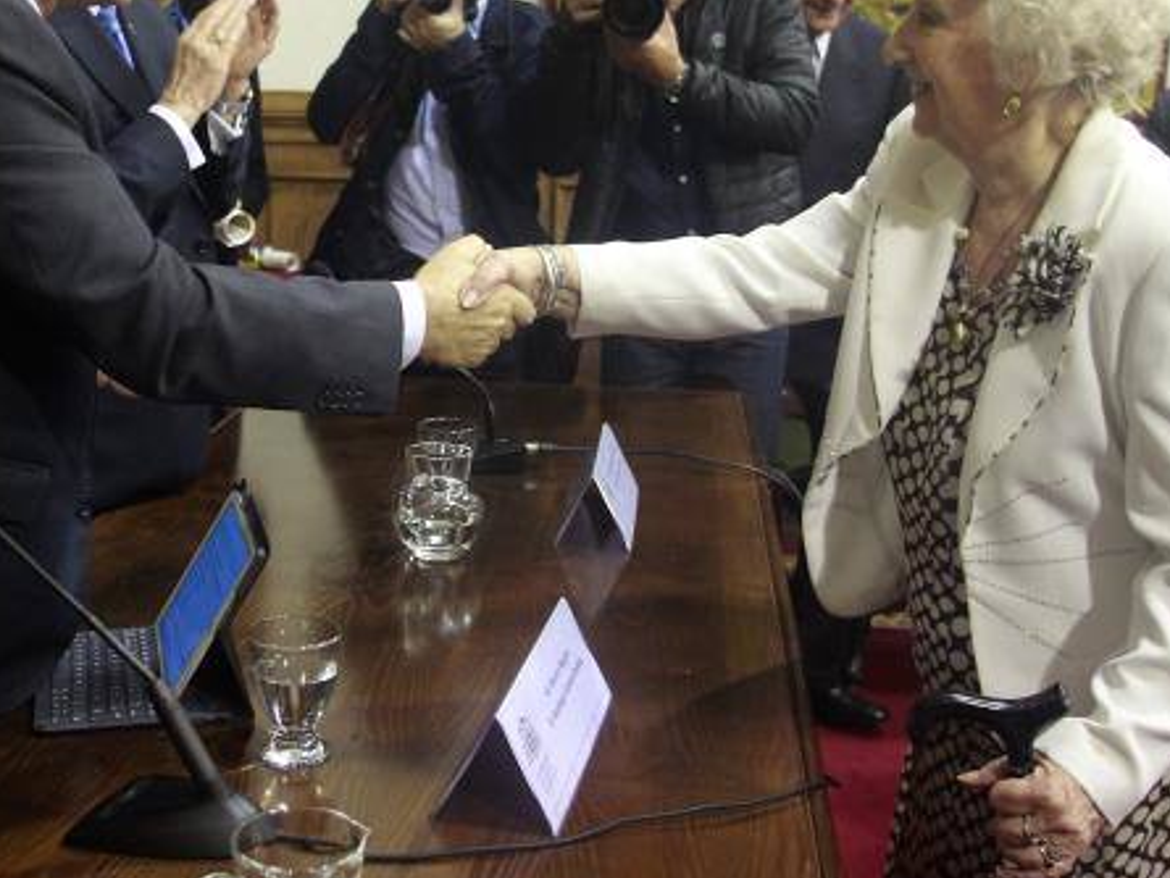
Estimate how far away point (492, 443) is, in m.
2.176
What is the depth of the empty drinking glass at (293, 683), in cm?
130.1
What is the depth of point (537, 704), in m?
1.243
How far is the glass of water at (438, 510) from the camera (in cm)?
182.5
